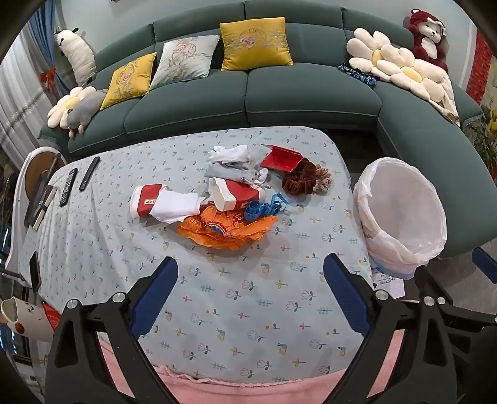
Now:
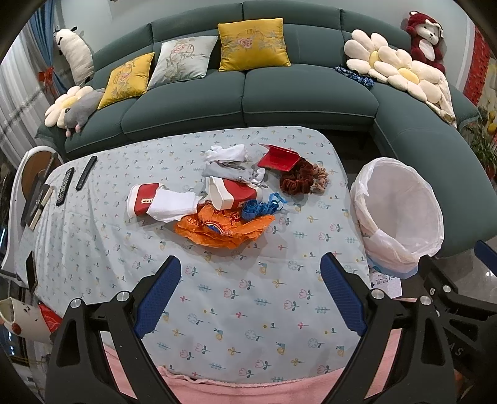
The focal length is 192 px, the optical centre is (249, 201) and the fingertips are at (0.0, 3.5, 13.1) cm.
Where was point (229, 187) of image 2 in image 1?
[231, 188]
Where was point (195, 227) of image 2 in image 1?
[198, 228]
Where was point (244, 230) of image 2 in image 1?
[247, 231]
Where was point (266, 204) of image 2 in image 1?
[269, 205]
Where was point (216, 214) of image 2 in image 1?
[218, 215]
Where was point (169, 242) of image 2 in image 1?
[172, 243]
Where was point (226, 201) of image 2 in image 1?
[229, 202]
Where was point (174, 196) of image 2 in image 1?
[177, 197]
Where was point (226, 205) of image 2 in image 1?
[228, 206]
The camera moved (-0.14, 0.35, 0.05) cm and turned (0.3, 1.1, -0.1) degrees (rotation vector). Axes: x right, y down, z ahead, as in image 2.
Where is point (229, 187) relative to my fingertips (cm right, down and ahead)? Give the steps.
In image 1: (231, 188)
Lens distortion: small
With the camera's turn undone = (231, 188) rotated by (-0.3, -1.1, 0.1) degrees = (227, 189)
Shift in x = 227 - 229 = -2 px, too small to triangulate
Depth: about 33.3 cm
Right of the camera: about -3.5 cm
Down from the camera: about -2.6 cm
From the fingertips = (right, down, depth) - fingertips = (-3.5, -2.6, 33.3) - (0.0, 3.5, 13.1) = (-3.5, -6.1, 20.2) cm
Is that point where the fingertips would close? no
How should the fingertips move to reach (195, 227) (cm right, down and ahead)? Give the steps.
In image 1: (198, 228)
Lens distortion: small
With the camera's turn undone = (198, 228) rotated by (-0.3, -1.1, 0.1) degrees = (194, 229)
Shift in y = 229 - 227 = 2 px, too small to triangulate
Depth: about 32.5 cm
Right of the camera: about -9.4 cm
Down from the camera: about 4.5 cm
From the fingertips = (right, down, depth) - fingertips = (-9.4, 4.5, 32.5) - (0.0, 3.5, 13.1) = (-9.4, 1.0, 19.4) cm
Is that point where the fingertips would close? no
